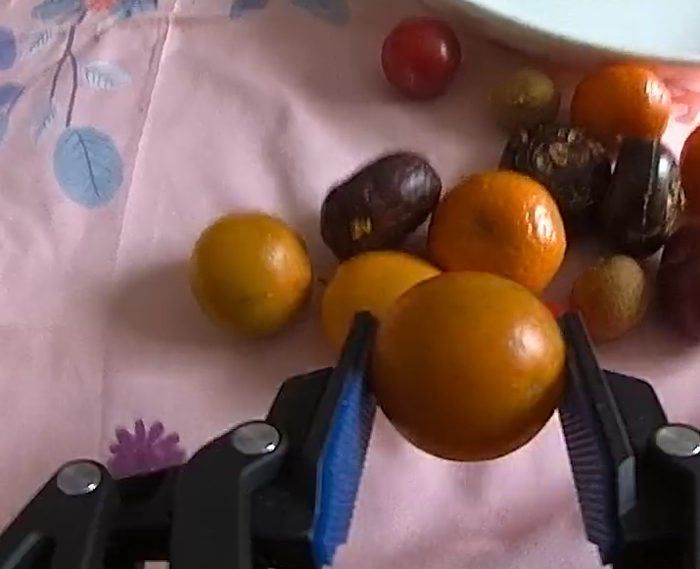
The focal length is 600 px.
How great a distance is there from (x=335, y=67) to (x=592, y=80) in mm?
103

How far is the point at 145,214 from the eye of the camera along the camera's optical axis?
20.4cm

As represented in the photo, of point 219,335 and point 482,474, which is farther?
point 219,335

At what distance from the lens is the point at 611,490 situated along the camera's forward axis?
0.070m

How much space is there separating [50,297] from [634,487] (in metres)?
0.186

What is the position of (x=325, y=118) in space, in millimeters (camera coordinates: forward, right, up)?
(221, -10, 62)

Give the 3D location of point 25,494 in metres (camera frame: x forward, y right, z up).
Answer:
(0.160, -0.102, -0.068)

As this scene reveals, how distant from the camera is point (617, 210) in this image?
0.173 m

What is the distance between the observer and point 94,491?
0.073m

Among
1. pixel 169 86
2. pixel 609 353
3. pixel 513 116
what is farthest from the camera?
pixel 169 86

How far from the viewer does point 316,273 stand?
19.4 cm

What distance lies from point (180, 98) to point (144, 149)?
0.089ft

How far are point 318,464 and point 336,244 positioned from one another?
0.102 meters

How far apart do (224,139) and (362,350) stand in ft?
0.440

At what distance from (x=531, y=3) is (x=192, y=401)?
21.6 centimetres

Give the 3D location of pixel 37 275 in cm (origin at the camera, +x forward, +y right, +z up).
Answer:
(19.4, -11.2, -0.2)

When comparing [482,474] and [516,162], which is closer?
[482,474]

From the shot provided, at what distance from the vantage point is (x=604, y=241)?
18.7 cm

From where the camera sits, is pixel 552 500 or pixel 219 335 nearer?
pixel 552 500

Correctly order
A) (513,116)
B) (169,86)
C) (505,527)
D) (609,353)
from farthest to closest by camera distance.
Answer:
(169,86)
(513,116)
(609,353)
(505,527)

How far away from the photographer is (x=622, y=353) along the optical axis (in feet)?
0.576

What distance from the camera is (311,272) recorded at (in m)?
0.177

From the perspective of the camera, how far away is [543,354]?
0.102 metres
